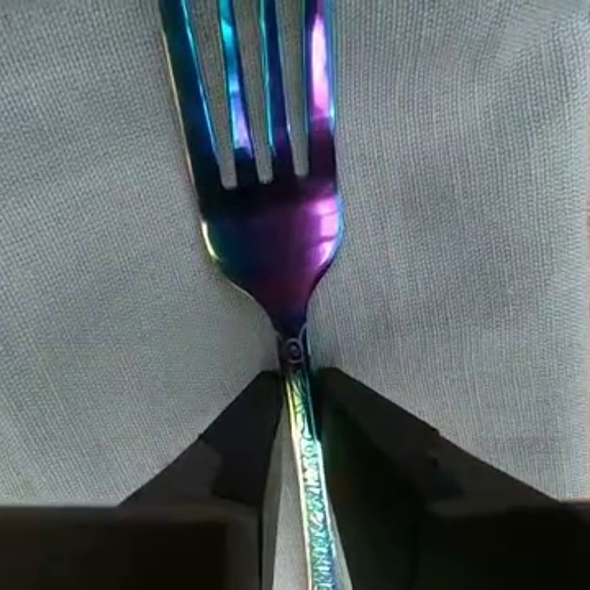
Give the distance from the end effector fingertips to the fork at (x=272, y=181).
Around 4.4 centimeters
